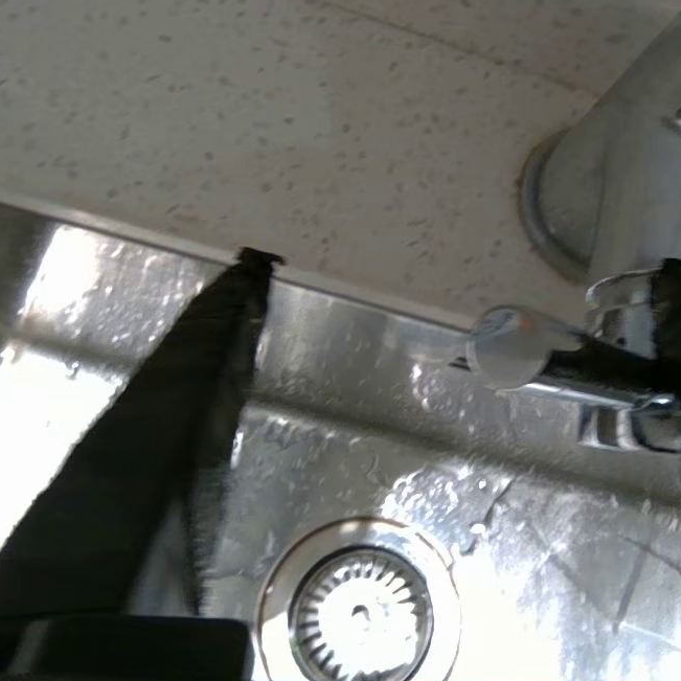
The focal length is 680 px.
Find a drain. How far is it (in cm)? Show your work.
Location: (362, 617)
Endpoints: (290, 616), (431, 616)
Span in the image = 431 - 290 = 141 px
Actual span ≈ 7.6 cm
Depth = focal length · actual span / span in the image = 680 · 7.6 / 141 = 36.7 cm
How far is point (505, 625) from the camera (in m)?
0.376
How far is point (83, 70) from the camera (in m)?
0.180
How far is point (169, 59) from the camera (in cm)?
18.4
